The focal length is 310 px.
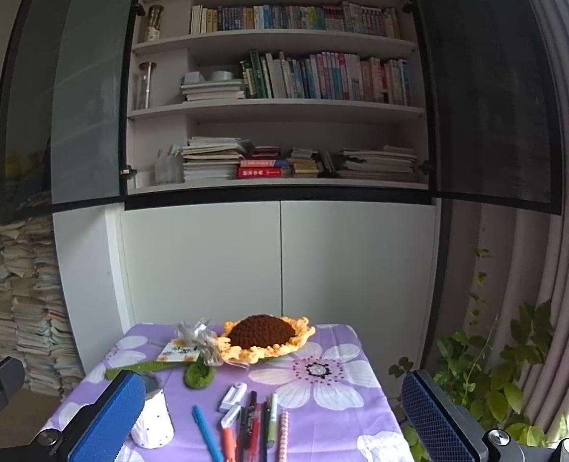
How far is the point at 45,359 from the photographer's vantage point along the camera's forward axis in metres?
0.973

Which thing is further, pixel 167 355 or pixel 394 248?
pixel 394 248

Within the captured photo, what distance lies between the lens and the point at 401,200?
951 millimetres

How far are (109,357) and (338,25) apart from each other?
131.3cm

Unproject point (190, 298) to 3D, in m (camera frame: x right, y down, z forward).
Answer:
(-0.305, 0.212, 0.940)

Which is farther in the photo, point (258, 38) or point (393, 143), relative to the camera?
point (393, 143)

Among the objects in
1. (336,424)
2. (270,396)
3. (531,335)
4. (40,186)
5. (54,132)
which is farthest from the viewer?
(40,186)

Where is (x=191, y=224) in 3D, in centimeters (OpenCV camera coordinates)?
(-28.4, -2.5, 90.9)

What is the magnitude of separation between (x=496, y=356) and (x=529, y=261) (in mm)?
267

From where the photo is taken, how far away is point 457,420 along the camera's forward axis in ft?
0.221

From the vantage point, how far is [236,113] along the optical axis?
102.0 centimetres

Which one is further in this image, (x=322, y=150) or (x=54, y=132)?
(x=322, y=150)

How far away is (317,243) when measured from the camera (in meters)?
0.936

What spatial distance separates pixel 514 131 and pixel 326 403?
2.411ft

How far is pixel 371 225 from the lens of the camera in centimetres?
93.7

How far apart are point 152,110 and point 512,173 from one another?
3.415 feet

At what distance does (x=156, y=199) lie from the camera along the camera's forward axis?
92.0 cm

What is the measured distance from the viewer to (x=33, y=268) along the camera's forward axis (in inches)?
36.48

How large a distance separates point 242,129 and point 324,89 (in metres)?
0.369

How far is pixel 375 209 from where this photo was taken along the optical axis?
931 mm

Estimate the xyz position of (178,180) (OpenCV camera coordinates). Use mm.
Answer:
(-339, -173, 949)

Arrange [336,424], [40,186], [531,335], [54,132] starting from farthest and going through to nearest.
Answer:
[40,186] > [54,132] > [531,335] > [336,424]

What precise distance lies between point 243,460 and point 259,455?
2.3 cm
